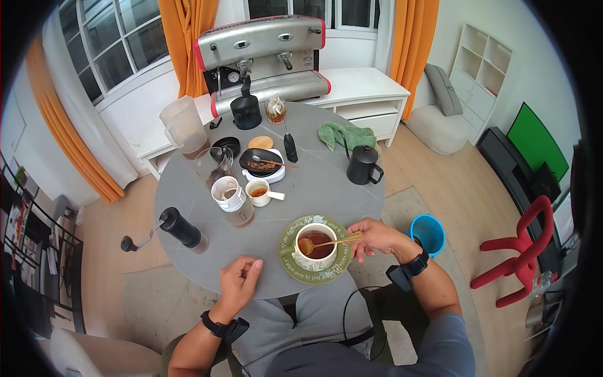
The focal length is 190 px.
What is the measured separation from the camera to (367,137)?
62.0cm

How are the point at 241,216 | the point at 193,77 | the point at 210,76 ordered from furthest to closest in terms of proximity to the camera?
the point at 193,77
the point at 210,76
the point at 241,216

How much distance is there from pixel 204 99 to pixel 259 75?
35.6cm

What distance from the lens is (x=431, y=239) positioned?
0.781 metres

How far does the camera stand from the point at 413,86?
1.262 m

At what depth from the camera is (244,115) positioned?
2.251 ft

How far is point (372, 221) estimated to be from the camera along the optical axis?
382 millimetres

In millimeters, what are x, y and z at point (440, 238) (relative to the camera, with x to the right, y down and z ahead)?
(791, 262, 768)

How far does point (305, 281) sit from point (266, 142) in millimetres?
444

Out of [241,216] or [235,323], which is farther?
[241,216]

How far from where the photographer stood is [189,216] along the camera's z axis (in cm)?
51.0

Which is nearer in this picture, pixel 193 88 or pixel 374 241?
pixel 374 241

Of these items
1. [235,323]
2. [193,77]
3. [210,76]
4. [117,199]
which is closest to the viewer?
[235,323]

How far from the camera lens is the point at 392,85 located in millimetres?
1095

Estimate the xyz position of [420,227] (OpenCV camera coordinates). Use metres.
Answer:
(0.689, 0.207, 0.840)

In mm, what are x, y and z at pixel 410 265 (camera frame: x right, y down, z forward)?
(249, 160, 321)

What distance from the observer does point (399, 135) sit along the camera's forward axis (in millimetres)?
1528

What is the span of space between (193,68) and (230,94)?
40.2 centimetres

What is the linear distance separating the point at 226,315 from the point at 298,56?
1.153 metres

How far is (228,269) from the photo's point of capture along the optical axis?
33.9 centimetres

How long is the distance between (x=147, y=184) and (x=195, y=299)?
3.693 feet

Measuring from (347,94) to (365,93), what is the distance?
0.407ft
